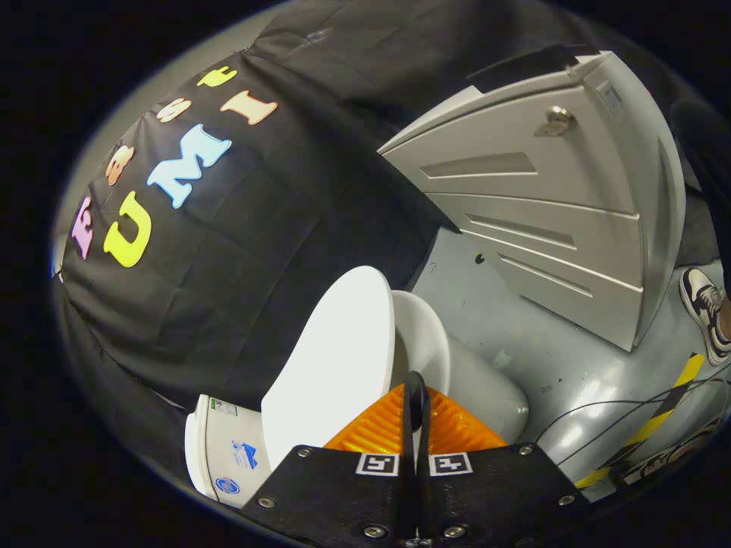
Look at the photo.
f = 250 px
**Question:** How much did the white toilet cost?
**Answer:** I can't tell the toilet's price from the photo.

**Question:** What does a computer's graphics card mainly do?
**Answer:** It processes and renders the images shown on the screen.

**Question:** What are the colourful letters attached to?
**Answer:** The black cloth

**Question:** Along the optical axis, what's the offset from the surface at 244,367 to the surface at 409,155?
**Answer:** -62.4 cm.

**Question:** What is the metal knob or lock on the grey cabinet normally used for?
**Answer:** It is normally used to open the cabinet or keep it shut.

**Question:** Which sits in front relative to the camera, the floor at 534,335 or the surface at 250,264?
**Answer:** The floor at 534,335.

